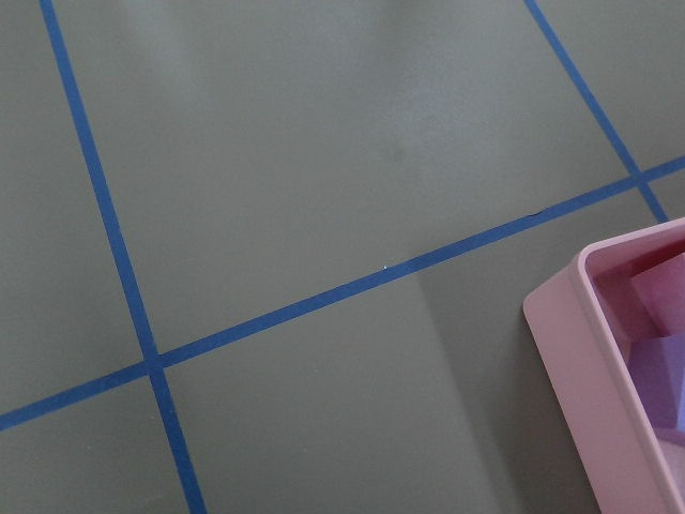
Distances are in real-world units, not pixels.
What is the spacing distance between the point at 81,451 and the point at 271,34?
0.347 meters

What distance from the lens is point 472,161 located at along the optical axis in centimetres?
39.8

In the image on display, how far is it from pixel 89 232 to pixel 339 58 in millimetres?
242

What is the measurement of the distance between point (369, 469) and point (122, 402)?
17.3 cm

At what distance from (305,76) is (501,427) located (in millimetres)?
309

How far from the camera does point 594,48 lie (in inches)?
17.05

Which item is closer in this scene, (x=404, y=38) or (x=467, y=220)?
(x=467, y=220)

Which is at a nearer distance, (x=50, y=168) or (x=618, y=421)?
(x=618, y=421)

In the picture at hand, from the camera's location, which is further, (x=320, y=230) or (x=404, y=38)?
(x=404, y=38)

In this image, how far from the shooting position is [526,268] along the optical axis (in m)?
0.377

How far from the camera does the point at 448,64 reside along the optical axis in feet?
1.377

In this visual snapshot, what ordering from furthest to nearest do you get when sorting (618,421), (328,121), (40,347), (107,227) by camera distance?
(328,121)
(107,227)
(40,347)
(618,421)

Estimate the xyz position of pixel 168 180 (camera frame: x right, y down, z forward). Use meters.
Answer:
(-0.133, -0.060, 0.379)

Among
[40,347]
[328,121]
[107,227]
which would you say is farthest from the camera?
[328,121]

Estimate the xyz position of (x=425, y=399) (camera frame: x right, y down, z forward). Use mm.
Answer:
(58, 99, 348)

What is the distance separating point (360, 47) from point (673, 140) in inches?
10.79

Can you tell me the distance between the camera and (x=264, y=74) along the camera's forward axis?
407 millimetres

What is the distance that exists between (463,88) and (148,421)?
1.155 ft

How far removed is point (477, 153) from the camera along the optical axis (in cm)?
40.0

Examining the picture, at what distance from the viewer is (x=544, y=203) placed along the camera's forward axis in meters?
0.392

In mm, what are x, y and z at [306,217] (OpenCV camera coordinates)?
(-27, -31, 378)

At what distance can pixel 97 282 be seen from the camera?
1.169 ft

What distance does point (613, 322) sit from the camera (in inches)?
14.35
